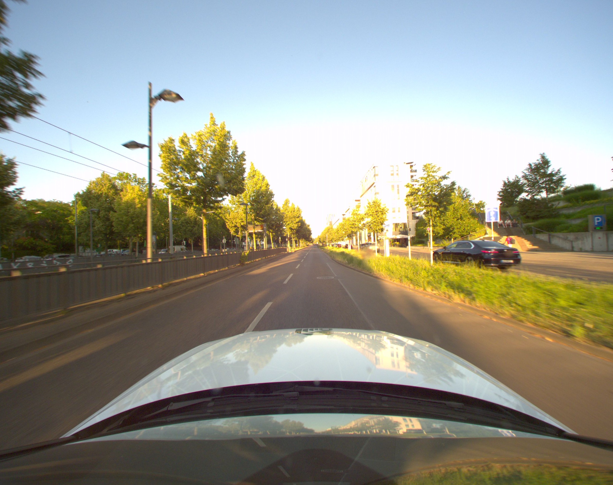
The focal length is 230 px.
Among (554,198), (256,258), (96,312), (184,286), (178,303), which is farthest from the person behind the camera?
(554,198)

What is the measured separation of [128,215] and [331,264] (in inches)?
720

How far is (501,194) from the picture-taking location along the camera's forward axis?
137 ft

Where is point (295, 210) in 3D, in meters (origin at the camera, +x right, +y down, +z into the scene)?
(-3.29, -6.54, 49.40)

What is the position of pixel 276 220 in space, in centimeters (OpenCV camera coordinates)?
(-463, -268, 3059)

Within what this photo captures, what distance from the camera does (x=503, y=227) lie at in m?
28.7

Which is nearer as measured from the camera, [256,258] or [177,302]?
[177,302]

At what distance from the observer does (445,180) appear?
11.5 meters

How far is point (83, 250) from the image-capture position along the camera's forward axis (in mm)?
42569

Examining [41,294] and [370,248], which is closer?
[41,294]

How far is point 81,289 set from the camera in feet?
16.2

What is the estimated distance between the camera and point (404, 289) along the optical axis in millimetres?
7377

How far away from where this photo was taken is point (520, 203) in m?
28.0

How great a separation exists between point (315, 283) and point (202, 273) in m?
5.40

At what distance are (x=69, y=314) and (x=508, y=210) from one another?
45198mm

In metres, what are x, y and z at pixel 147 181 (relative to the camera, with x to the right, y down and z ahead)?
(-5.06, -1.82, 7.11)

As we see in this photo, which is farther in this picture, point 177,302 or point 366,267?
point 366,267

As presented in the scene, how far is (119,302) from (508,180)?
55207mm

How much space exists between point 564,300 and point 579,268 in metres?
9.50

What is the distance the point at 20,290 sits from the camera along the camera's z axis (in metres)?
3.89

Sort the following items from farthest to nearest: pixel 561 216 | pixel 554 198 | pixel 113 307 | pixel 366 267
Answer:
pixel 554 198 > pixel 561 216 > pixel 366 267 > pixel 113 307

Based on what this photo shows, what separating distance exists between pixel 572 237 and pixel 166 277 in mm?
30793

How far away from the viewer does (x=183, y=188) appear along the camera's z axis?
10.7 meters
